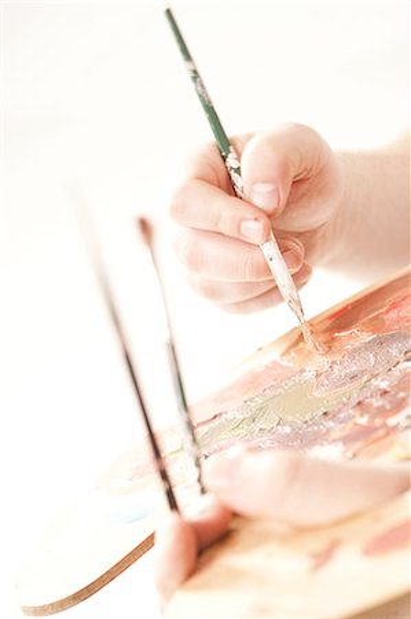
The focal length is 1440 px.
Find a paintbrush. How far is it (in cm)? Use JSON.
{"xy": [127, 358], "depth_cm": 80.6}
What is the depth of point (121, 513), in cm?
101.1
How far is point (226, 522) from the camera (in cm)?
80.6
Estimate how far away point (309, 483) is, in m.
0.773
